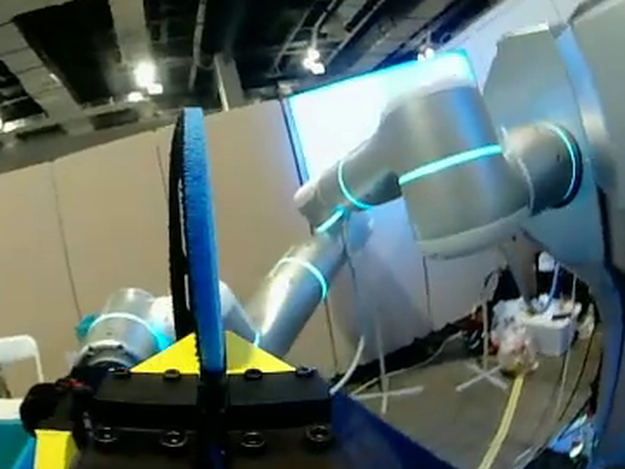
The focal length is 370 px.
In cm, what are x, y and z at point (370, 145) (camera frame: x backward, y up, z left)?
(-42.2, 10.2, -7.1)

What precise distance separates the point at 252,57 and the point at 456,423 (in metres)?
8.276

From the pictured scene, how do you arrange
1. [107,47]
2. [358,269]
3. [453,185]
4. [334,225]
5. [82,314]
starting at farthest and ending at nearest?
[107,47], [358,269], [82,314], [334,225], [453,185]

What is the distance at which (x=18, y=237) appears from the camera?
177.8 cm

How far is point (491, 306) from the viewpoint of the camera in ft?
7.969

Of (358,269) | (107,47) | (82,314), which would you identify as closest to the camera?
(82,314)

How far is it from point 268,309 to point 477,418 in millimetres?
1644

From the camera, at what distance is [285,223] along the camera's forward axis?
2.117 metres

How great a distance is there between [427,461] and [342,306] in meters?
1.792

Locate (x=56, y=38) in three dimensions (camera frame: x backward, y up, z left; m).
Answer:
(-5.158, 3.921, 4.934)

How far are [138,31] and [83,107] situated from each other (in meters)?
2.517

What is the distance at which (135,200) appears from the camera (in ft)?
6.505

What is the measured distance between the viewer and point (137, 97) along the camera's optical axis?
293.87 inches

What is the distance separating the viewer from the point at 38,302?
1799 millimetres

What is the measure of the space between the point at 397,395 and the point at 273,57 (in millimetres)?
7958

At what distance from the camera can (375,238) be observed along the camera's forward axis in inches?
95.11

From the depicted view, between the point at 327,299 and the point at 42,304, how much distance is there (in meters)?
1.812

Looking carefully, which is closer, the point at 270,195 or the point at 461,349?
the point at 270,195

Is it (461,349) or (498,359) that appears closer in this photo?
(498,359)

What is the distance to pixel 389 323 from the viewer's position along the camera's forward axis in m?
2.485

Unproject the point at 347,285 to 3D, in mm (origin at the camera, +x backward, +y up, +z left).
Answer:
(-2313, -322, -232)

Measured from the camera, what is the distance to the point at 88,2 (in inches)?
181.98

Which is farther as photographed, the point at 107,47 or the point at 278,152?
the point at 107,47
